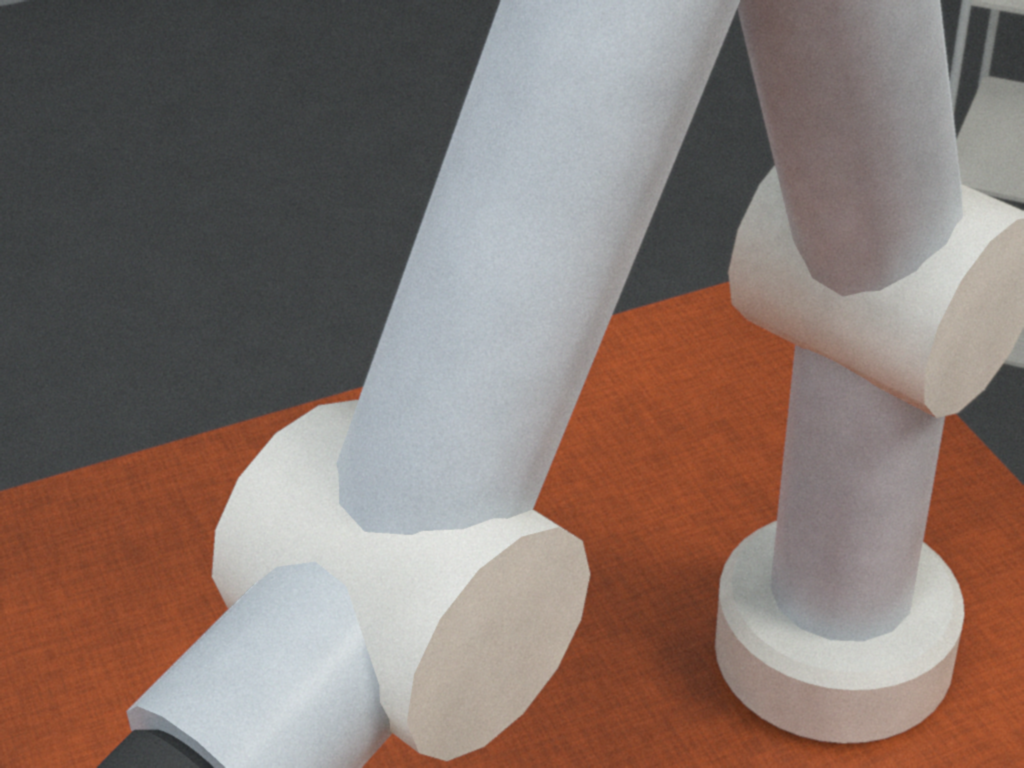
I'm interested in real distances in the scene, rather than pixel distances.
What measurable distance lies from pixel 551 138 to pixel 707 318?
0.426m

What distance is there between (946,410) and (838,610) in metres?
0.099

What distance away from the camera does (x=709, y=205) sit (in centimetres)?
250.4

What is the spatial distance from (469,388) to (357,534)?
0.047m

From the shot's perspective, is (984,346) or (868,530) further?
(868,530)

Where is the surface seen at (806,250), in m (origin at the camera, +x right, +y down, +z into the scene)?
(0.082, -0.037, 0.524)

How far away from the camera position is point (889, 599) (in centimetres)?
61.4

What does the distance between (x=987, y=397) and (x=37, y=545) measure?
165.8 centimetres

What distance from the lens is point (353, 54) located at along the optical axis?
2.819 m

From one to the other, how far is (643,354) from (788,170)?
30.3cm

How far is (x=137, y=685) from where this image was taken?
66.0cm

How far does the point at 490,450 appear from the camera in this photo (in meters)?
0.423

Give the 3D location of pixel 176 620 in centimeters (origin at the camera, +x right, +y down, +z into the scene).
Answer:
(-12.2, 8.6, 68.3)

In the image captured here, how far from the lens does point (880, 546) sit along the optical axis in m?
0.595

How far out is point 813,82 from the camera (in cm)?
45.4

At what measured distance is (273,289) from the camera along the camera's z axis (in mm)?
2379

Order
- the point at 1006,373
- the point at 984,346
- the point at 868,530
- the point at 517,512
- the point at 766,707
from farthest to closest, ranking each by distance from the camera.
the point at 1006,373 → the point at 766,707 → the point at 868,530 → the point at 984,346 → the point at 517,512

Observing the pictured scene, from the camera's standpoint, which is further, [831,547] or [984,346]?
[831,547]

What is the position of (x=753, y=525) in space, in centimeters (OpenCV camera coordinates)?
(9.2, 5.4, 71.5)

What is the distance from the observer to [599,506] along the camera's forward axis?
725 mm

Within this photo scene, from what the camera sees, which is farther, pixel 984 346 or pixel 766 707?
pixel 766 707

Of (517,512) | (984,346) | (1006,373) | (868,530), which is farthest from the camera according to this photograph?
(1006,373)

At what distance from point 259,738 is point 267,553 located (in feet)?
0.166
